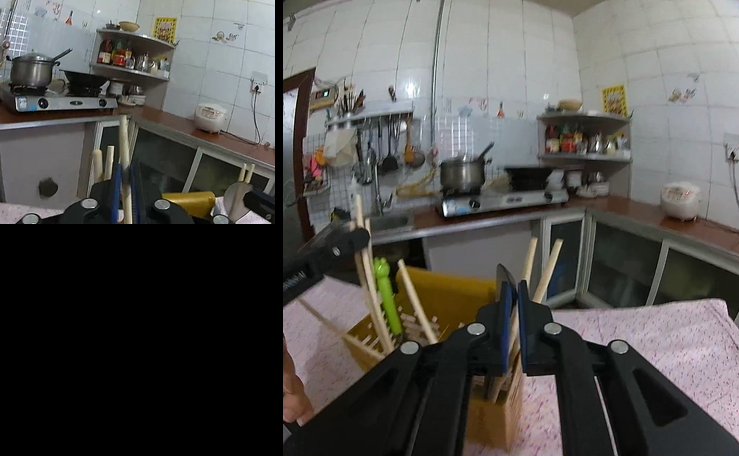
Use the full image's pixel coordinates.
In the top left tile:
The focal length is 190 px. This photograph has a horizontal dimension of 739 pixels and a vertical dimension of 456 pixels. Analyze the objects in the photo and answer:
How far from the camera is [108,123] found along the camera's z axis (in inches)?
46.30

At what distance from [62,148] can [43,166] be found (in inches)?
5.94

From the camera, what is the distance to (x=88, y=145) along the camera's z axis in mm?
1138

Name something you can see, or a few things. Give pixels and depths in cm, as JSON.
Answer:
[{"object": "steel pot", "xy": [32, 70], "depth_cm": 84.7}]

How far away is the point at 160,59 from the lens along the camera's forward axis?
1.743m

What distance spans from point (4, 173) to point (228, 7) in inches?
82.21

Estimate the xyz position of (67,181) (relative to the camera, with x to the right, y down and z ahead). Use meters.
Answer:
(-0.446, 0.446, 1.099)

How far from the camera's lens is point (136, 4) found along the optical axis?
6.342 ft

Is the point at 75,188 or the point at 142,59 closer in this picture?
the point at 75,188

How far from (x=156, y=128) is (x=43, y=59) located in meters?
0.811

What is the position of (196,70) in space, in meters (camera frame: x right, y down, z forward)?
(0.543, -0.378, 1.652)

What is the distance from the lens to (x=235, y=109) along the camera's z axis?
1.467 m

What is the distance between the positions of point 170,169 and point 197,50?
109.2cm

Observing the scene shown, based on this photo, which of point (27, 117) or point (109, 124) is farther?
point (109, 124)

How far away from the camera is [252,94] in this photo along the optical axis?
1.381 meters

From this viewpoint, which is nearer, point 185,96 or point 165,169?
point 165,169

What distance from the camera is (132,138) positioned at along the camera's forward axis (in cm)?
136.0

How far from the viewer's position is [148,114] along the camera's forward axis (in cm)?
152.9
